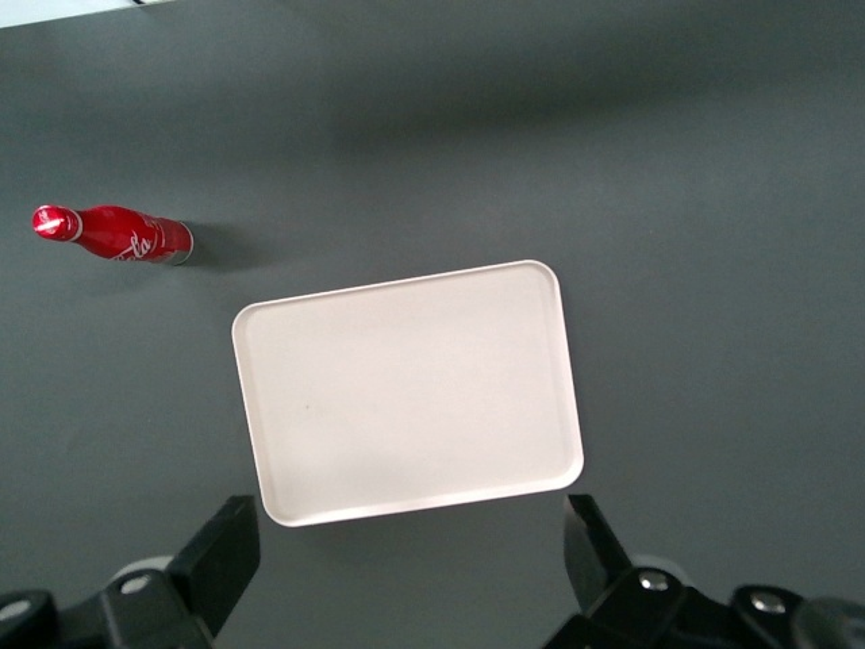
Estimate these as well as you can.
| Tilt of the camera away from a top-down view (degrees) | 4° |
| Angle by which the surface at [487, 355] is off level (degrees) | 0° |
